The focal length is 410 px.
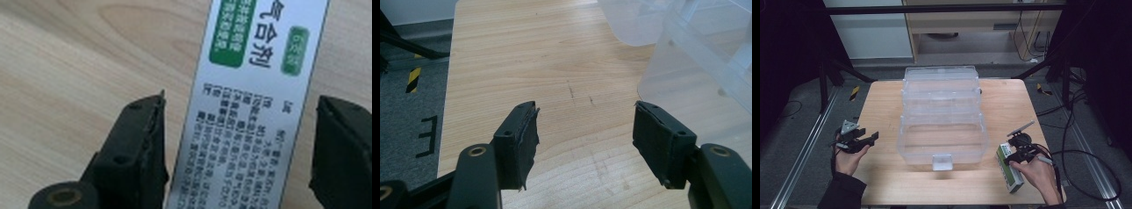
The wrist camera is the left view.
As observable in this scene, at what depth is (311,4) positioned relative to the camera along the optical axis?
0.313 ft

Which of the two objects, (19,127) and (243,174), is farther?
(19,127)

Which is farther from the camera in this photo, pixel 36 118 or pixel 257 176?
pixel 36 118

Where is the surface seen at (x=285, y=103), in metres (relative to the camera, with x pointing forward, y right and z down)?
(0.098, 0.024, 0.000)

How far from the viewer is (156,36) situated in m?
0.194

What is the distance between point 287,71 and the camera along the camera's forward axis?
0.320 feet

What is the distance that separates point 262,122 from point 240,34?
2.2cm

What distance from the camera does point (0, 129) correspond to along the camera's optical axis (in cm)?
20.5

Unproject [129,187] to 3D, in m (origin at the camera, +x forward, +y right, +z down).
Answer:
(0.073, -0.010, 0.015)

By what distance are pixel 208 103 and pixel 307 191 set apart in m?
0.110

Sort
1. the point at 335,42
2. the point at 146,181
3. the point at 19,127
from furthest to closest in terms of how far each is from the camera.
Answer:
the point at 19,127 → the point at 335,42 → the point at 146,181

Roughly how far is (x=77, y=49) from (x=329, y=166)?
143mm

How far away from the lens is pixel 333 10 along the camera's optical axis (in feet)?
0.601

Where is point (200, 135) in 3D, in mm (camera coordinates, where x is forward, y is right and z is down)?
(102, 4, 8)

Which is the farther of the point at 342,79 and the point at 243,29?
the point at 342,79

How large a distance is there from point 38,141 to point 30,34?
0.052 meters

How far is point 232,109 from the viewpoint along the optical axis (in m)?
0.100

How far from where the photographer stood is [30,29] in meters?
0.201

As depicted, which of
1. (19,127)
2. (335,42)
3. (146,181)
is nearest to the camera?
(146,181)

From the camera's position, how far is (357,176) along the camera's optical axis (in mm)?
78

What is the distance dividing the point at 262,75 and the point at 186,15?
0.332 feet

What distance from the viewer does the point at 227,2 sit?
0.098 m

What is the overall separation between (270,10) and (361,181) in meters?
0.045
